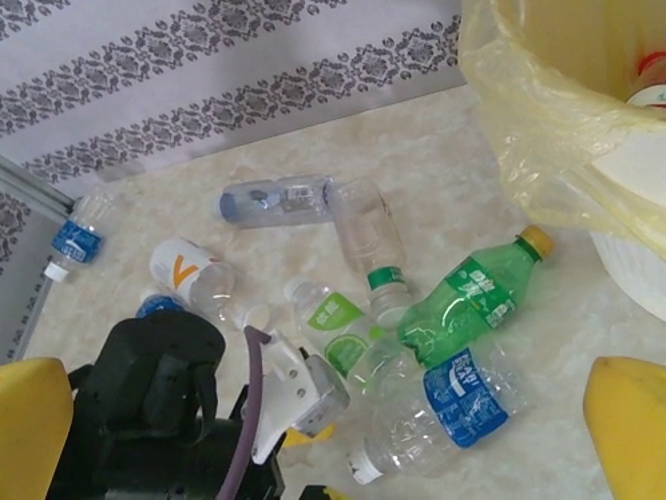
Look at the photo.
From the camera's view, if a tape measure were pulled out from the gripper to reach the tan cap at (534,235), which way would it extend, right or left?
right
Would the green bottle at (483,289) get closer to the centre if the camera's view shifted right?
yes
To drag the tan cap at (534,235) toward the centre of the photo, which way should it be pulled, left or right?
left
